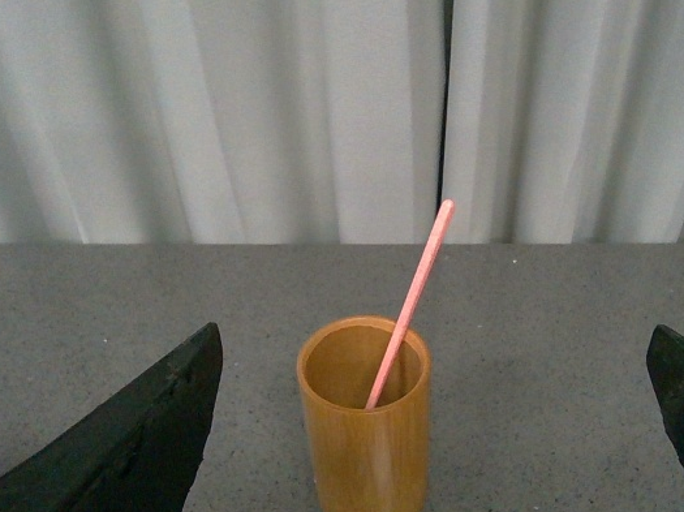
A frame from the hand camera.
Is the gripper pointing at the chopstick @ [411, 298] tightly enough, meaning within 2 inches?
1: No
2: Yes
1
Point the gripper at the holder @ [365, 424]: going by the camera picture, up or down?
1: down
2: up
1
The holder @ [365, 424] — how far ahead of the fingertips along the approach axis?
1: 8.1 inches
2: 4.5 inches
2
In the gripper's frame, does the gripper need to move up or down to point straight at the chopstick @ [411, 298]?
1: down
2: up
1
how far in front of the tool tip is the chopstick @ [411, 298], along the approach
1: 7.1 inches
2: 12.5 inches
1
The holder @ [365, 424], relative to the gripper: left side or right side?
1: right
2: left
2
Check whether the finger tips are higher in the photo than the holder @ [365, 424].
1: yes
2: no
1
